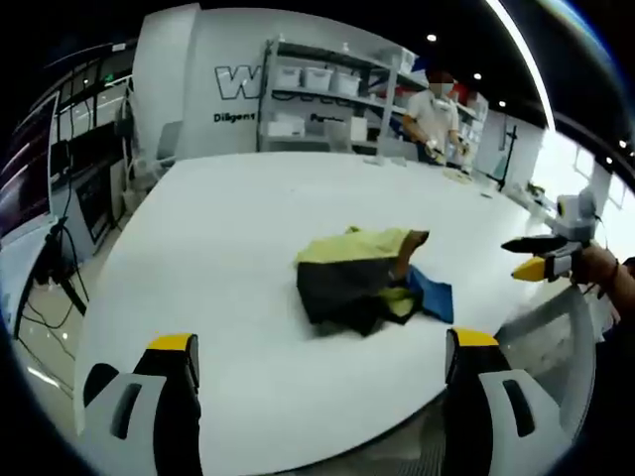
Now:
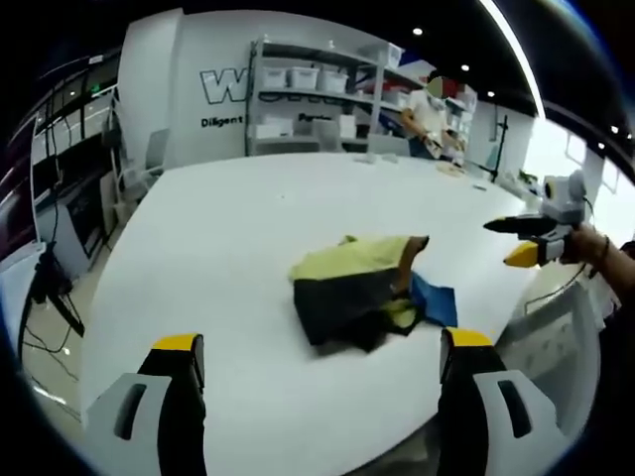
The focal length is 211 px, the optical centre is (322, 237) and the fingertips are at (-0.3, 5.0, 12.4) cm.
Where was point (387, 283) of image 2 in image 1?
[385, 270]
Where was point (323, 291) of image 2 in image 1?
[326, 272]
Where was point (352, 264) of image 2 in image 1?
[354, 250]
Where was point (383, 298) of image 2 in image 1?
[381, 284]
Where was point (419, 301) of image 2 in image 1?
[416, 292]
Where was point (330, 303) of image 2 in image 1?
[331, 285]
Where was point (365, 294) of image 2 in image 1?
[364, 277]
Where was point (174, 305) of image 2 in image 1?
[178, 287]
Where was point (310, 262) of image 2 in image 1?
[314, 247]
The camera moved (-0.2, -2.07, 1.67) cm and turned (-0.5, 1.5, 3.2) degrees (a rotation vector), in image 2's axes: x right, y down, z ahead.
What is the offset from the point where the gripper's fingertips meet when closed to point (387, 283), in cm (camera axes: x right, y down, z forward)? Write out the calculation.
Same point in image 1: (385, 270)
Lens distortion: small
Corrected for the turn = (385, 270) rotated by (0.5, -1.5, -3.2) degrees = (381, 264)
Disparity in y = 264 − 283 = -19 px
Pixels from centre = 264 − 237 = 27 px
Depth = (focal length × move down − pixels from centre × move ahead) / disparity = (211 × (-2.07) − 27 × 1.67) / (-19) = (-436.77 − 45.09) / (-19) = -481.86 / (-19) = 25.4 cm
Right of the camera ≈ 8.2 cm
Down from the camera ≈ 5.8 cm
From the fingertips = (right, down, depth) − fingertips = (8.2, 5.8, 25.4) − (-0.3, 5.0, 12.4) = (8.5, 0.8, 13.0) cm
Is that point where the fingertips would close? no
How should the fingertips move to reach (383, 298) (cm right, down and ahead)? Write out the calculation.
Same point in image 1: (381, 284)
Lens distortion: too large to triangulate
Depth ≈ 23.5 cm
Right of the camera ≈ 7.3 cm
Down from the camera ≈ 7.3 cm
From the fingertips = (right, down, depth) − fingertips = (7.3, 7.3, 23.5) − (-0.3, 5.0, 12.4) = (7.6, 2.3, 11.1) cm
Is that point where the fingertips would close? no
